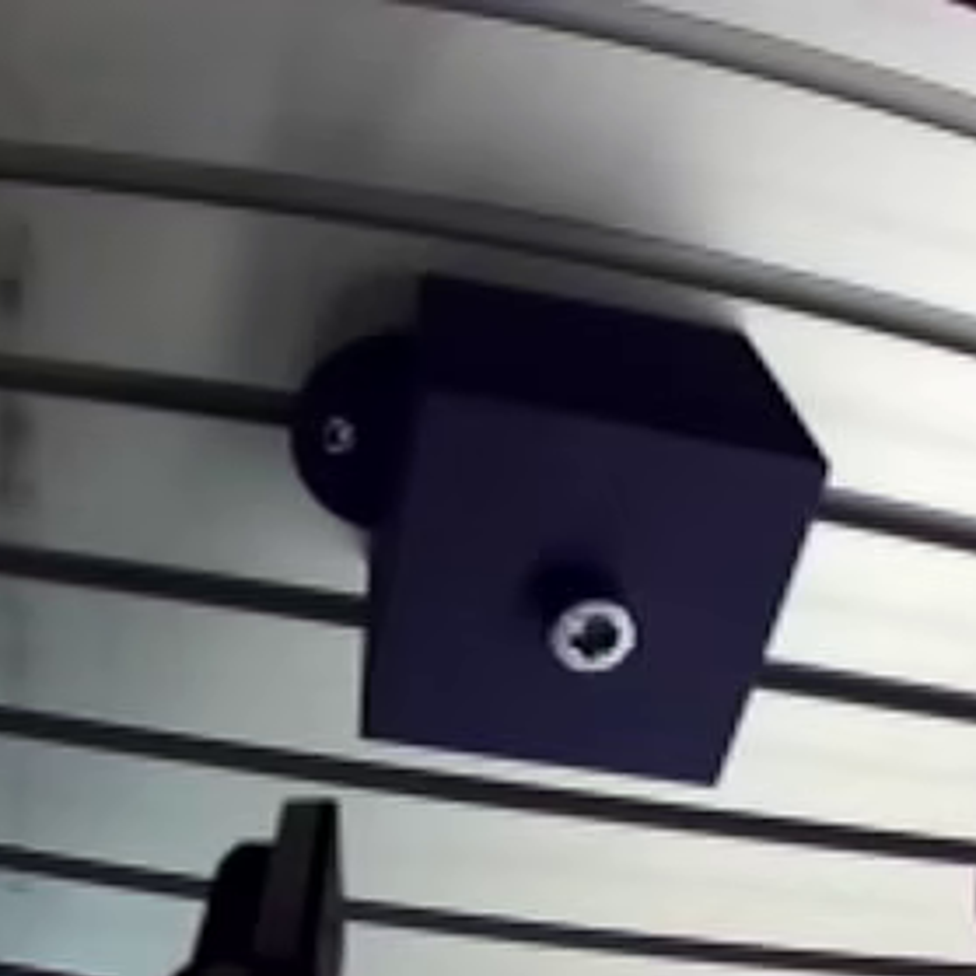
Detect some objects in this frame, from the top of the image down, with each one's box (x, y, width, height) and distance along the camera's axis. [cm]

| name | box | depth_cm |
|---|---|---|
| black square block | [364, 280, 462, 504] | 24.1 |
| black oval plastic part | [290, 332, 126, 200] | 28.8 |

